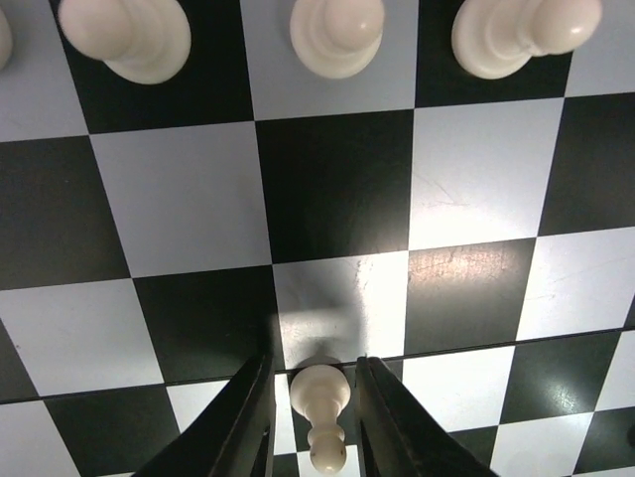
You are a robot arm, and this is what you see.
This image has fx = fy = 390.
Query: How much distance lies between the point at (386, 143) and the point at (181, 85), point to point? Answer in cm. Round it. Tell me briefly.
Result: Around 4 centimetres.
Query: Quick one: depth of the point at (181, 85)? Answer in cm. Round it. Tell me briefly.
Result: Maybe 7 centimetres.
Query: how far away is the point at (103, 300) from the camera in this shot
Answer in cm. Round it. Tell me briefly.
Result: 9 centimetres or so.
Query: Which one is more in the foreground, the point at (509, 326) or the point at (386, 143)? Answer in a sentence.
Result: It's the point at (386, 143).
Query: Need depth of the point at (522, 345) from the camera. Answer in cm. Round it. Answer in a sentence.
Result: It's roughly 11 centimetres from the lens.
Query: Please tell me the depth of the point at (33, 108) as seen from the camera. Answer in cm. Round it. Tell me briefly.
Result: Looks like 7 centimetres.
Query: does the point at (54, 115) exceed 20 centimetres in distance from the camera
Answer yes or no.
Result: no
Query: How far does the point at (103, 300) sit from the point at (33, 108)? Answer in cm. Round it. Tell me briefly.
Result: Estimated: 4 centimetres.
